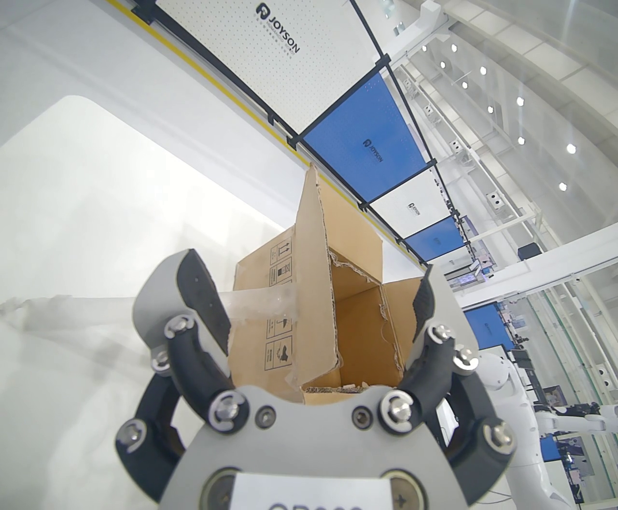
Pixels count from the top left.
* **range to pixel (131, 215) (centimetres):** 34
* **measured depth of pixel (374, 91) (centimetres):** 201
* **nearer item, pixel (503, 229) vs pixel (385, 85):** pixel (385, 85)
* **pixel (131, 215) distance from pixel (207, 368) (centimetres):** 37
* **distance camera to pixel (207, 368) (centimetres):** 7
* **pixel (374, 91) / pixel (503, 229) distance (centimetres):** 499
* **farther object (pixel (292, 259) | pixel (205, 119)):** pixel (205, 119)
